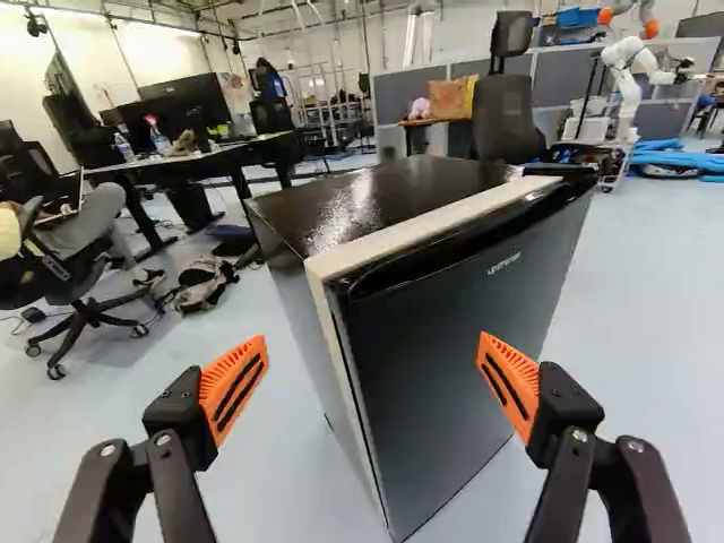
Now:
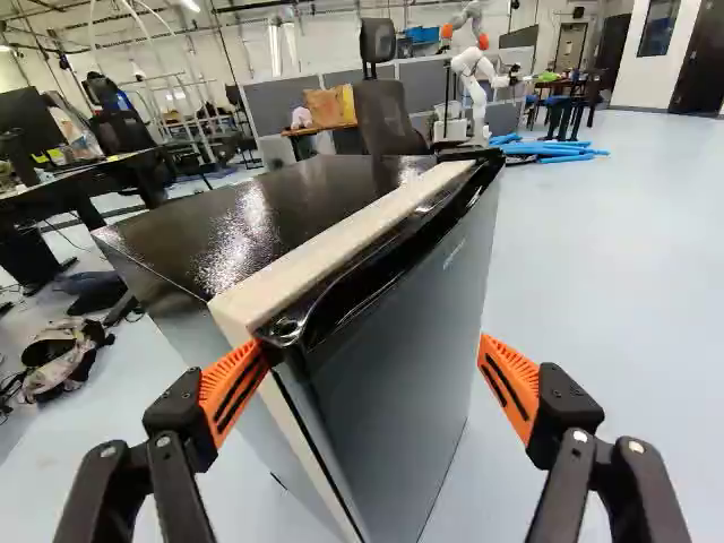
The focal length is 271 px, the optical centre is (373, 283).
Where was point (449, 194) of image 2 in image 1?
[517, 208]
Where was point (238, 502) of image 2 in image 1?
[295, 427]
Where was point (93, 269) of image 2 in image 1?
[235, 223]
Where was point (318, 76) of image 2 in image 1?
[446, 66]
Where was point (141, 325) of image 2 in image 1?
[260, 273]
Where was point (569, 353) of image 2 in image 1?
[660, 410]
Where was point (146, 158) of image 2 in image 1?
[285, 139]
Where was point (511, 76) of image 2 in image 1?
[679, 73]
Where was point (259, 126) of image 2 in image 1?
[380, 114]
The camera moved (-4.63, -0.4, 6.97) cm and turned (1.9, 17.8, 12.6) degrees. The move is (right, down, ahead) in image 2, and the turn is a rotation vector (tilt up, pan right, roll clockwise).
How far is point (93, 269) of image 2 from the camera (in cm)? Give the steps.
Same point in image 1: (235, 223)
Lens distortion: too large to triangulate
Depth ≈ 232.7 cm
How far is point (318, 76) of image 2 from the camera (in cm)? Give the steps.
Same point in image 1: (446, 66)
Lens distortion: small
Corrected for the turn = (446, 66) rotated by (-1.9, -17.8, -12.6) degrees = (314, 81)
Disparity in y = 81 − 76 = 5 px, too small to triangulate
Depth ≈ 283.9 cm
